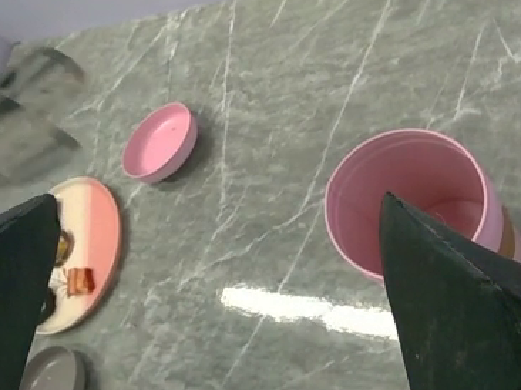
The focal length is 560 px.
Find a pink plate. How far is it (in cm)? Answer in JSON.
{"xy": [160, 147], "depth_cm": 73.0}
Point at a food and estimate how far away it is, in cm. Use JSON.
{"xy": [80, 283], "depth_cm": 69.1}
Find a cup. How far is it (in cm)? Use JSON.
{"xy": [419, 165], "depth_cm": 42.4}
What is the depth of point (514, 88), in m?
0.51
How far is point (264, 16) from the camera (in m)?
0.73
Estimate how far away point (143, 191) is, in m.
0.72
